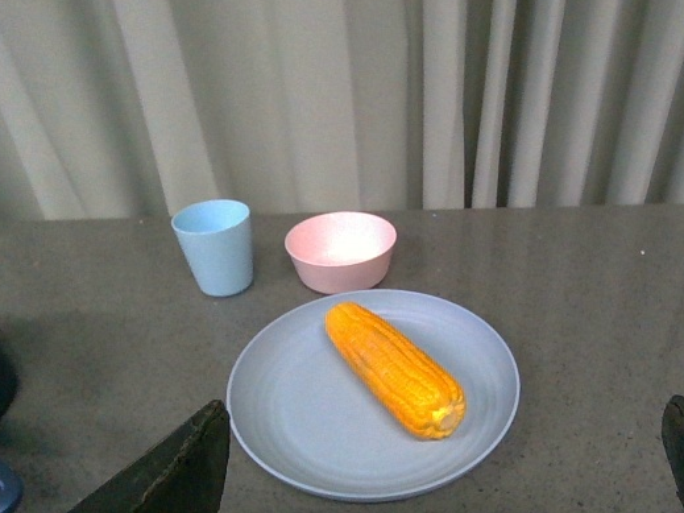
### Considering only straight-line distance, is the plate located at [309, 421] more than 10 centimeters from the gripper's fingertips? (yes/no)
yes

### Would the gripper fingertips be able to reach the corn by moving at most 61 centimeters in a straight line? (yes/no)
yes

